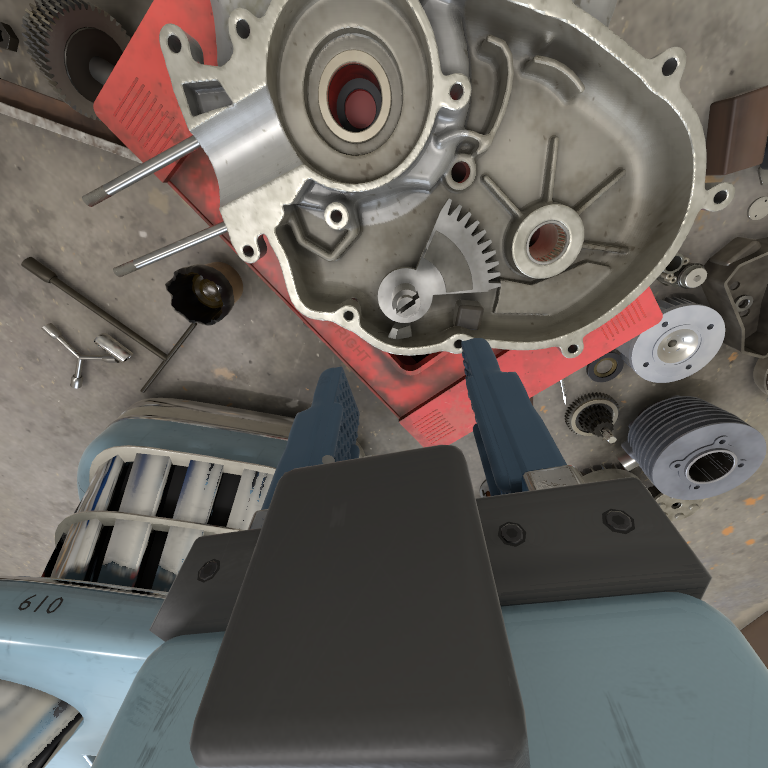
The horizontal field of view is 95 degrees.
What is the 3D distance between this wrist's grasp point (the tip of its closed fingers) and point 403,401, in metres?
0.23

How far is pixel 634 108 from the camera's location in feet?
0.69

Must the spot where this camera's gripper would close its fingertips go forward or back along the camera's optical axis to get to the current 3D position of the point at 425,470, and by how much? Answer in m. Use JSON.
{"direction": "back", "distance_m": 0.106}

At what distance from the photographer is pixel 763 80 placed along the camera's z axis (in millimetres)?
389

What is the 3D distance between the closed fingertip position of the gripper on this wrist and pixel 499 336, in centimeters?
14.0

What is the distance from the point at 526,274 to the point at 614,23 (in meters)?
0.35

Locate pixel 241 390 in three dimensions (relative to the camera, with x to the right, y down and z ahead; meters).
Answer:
(-0.251, 0.011, 0.619)

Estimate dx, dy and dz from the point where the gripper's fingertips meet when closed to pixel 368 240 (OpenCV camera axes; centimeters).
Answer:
(-2.2, -10.6, 10.6)

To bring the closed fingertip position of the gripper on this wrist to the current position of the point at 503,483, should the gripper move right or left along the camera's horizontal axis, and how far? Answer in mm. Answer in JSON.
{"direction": "right", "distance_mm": 19}

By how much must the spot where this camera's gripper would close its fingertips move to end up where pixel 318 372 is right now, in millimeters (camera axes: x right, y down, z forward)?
(-121, -18, 437)

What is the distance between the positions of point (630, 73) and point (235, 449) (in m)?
0.56

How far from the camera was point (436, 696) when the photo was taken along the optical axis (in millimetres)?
30

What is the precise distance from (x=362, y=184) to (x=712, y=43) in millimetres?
467

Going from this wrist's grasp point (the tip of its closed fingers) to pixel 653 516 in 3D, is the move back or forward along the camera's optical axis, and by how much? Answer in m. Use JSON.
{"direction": "back", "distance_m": 0.098}

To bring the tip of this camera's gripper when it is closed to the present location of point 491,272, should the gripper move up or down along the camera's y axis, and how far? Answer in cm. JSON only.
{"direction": "up", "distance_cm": 8.1}

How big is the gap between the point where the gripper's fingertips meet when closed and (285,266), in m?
0.14

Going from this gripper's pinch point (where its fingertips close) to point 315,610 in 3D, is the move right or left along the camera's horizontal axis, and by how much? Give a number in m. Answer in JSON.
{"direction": "left", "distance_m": 0.018}

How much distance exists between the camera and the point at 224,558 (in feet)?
0.24

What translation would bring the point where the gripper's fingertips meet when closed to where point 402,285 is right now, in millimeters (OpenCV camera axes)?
(3, -71, 101)

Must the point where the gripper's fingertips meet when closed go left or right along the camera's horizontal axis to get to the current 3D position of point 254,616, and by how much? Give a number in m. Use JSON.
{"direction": "left", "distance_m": 0.025}
